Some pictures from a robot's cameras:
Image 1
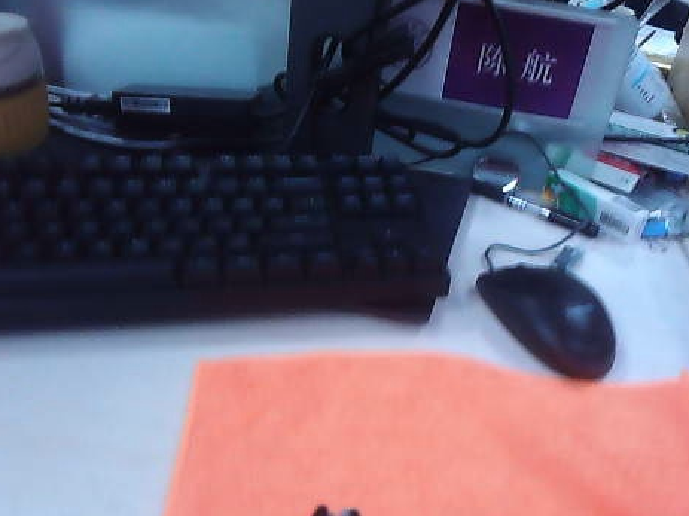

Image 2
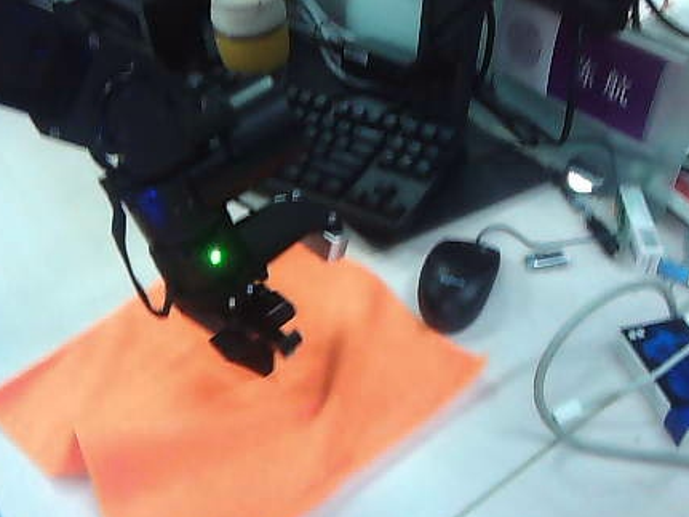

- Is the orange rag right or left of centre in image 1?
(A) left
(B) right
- B
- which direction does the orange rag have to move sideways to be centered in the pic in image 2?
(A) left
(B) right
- B
